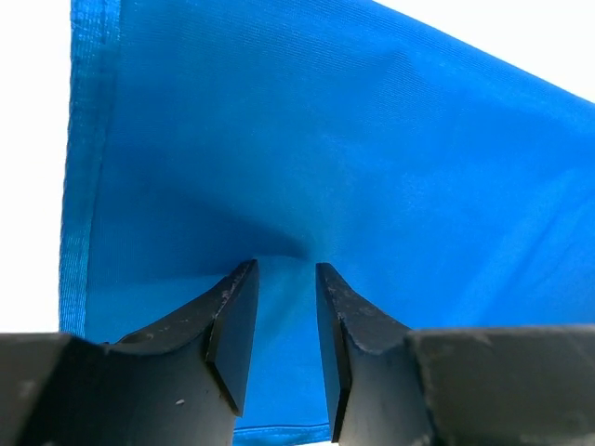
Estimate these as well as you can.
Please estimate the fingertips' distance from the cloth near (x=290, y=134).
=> 5.4 centimetres
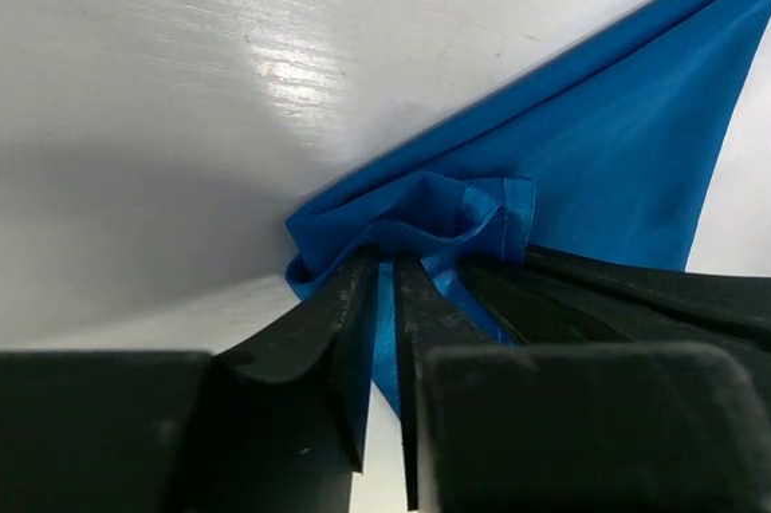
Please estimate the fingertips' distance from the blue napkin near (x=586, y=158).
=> 8.4 centimetres
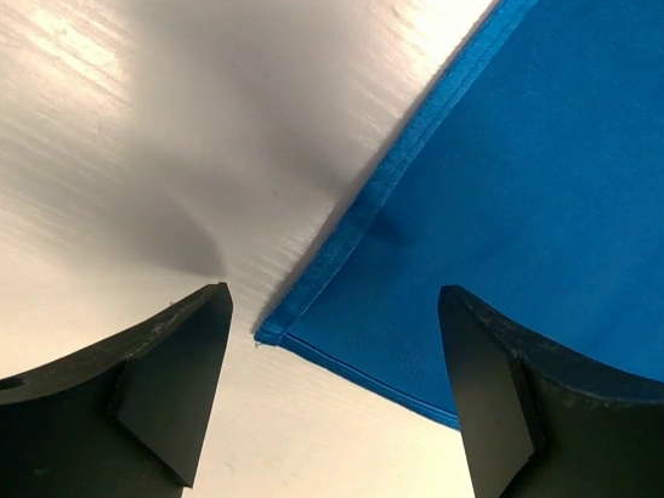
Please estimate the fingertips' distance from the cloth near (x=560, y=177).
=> 8.5 centimetres
